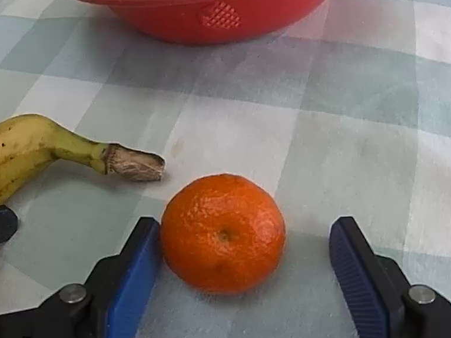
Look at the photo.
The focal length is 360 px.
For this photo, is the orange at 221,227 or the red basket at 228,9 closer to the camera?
the orange
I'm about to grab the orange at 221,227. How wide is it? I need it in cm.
approx. 3.9cm
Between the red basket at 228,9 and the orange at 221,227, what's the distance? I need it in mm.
approx. 95mm
